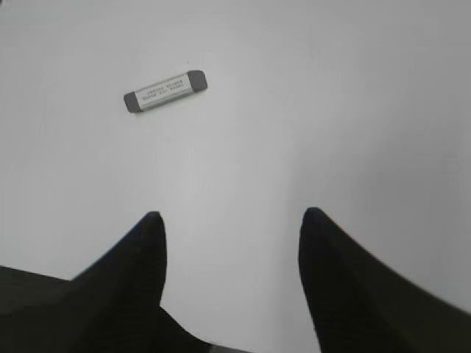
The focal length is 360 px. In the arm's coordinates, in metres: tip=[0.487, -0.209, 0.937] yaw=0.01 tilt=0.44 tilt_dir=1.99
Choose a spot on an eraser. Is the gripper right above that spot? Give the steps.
Eraser: at (149, 97)
Going straight down, the gripper lands at: (268, 191)
Error right in the image ≈ -0.088 m
Error up in the image ≈ 0.072 m
Image right, in the arm's axes = (cos(yaw), sin(yaw)) = (cos(0.01), sin(0.01)) = (1.000, 0.010)
Image up, in the arm's axes = (-sin(yaw), cos(yaw)) = (-0.010, 1.000)
Move = error right * image right + error up * image up = -0.088 * (1.000, 0.010) + 0.072 * (-0.010, 1.000) = (-0.089, 0.071) m
Goal = tip + move = (0.487, -0.209) + (-0.089, 0.071) = (0.398, -0.138) m
Length of the move = sqrt((-0.089)^2 + 0.071^2) = 0.114 m
Lined up (within 0.02 m)? 0.114 >= 0.02, so no
